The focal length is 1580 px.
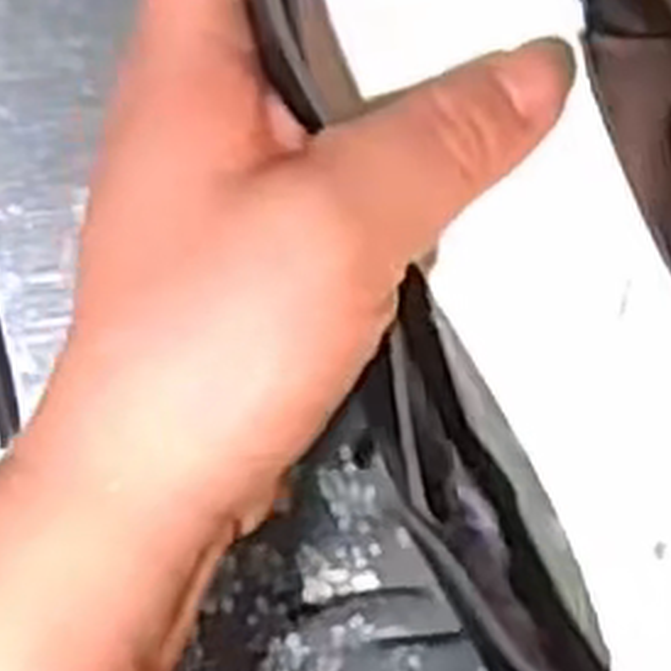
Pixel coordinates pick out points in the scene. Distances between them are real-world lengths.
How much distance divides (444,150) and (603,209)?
44 mm

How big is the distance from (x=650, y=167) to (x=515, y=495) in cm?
7.0

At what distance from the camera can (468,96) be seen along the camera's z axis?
284 mm

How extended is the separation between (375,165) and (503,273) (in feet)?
0.15

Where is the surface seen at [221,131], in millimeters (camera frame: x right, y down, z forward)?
(-20, -36, 281)

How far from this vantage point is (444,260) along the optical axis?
0.30 meters

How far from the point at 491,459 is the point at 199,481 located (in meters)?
0.07

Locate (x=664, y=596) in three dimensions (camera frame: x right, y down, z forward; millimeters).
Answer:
(63, 50, 300)

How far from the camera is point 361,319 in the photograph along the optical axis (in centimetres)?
27.5

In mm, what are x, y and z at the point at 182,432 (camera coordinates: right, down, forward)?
(-26, 17, 271)

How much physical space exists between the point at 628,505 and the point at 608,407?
19 mm

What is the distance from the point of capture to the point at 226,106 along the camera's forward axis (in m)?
0.28

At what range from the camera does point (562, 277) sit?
0.30 meters

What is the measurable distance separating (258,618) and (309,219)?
0.555ft

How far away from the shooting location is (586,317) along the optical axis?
0.994 ft

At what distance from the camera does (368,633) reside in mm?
387

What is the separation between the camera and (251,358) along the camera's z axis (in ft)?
0.88

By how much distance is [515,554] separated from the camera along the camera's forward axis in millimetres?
313
